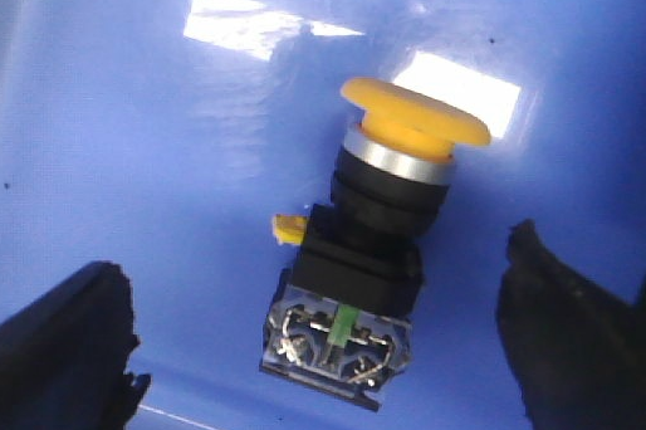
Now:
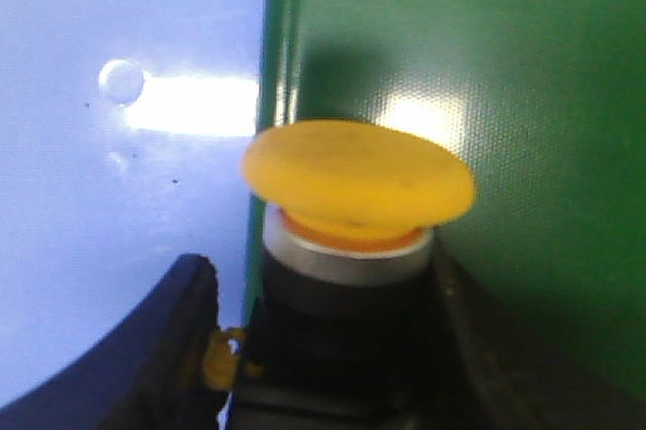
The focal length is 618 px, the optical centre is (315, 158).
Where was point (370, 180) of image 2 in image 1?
moved
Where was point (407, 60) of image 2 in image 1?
out of view
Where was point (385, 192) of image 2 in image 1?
moved
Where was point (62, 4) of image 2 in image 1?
out of view
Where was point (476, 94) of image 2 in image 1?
out of view
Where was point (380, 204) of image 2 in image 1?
moved
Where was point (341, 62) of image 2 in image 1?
out of view
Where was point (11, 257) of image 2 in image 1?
[277, 89]
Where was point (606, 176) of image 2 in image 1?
out of view
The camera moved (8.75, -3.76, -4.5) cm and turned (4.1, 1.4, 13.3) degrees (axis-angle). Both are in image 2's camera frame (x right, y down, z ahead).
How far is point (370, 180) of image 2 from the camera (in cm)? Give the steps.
Same point in image 1: it moved, so can't triangulate
Depth by eye ≈ 10.2 cm
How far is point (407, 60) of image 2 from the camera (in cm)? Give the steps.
Same point in image 1: out of view, so can't triangulate
Depth by eye ≈ 14.1 cm
